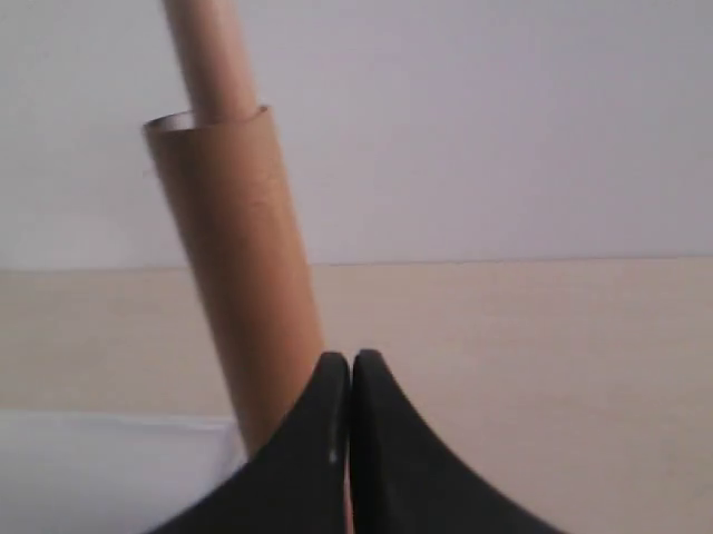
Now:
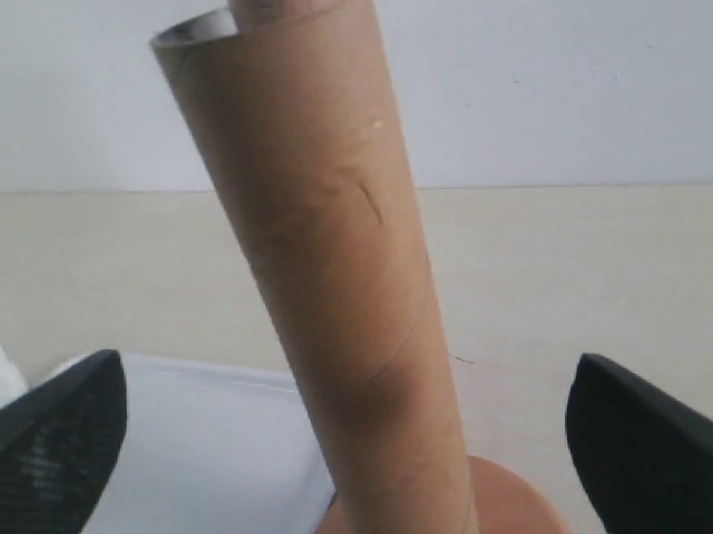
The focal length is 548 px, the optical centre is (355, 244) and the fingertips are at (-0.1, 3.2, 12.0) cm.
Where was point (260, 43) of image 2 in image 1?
[211, 134]
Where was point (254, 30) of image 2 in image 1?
[207, 127]
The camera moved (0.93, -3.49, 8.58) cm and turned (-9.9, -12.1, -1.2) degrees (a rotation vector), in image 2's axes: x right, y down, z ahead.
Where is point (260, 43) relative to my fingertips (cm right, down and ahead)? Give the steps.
In image 1: (211, 134)
Lens distortion: small
Without the rotation = (211, 134) rotated by (9.9, 12.1, 1.2) degrees = (329, 34)
Shift in x = 329 - 260 = 69 px
Pixels from centre = 329 - 355 = -26 px
Depth = (focal length × move right - pixels from centre × move ahead) / shift = (548 × 0.93 - (-26) × 8.58) / 69 = (509.64 - (-223.08)) / 69 = 732.72 / 69 = 10.6 cm
Right of the camera = (x - centre x) × depth / focal length = (260 - 355) × 10.6 / 548 = -1.8 cm
Down from the camera = (y - centre y) × depth / focal length = (43 - 244) × 10.6 / 548 = -3.9 cm
From the fingertips = (right, down, depth) - fingertips = (-1.8, -3.9, 10.6) - (-0.1, 3.2, 12.0) = (-1.7, -7.1, -1.4) cm
Would the fingertips close on that exact spot? no
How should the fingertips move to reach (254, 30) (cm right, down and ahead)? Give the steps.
In image 1: (207, 127)
Lens distortion: small
Without the rotation = (207, 127) rotated by (9.9, 12.1, 1.2) degrees = (325, 27)
Shift in x = 325 - 254 = 71 px
Pixels from centre = 325 - 355 = -30 px
Depth = (focal length × move right - pixels from centre × move ahead) / shift = (548 × 0.93 - (-30) × 8.58) / 71 = (509.64 - (-257.4)) / 71 = 767.04 / 71 = 10.8 cm
Right of the camera = (x - centre x) × depth / focal length = (254 - 355) × 10.8 / 548 = -2.0 cm
Down from the camera = (y - centre y) × depth / focal length = (30 - 244) × 10.8 / 548 = -4.2 cm
From the fingertips = (right, down, depth) - fingertips = (-2.0, -4.2, 10.8) - (-0.1, 3.2, 12.0) = (-1.9, -7.4, -1.2) cm
Would the fingertips close on that exact spot? no
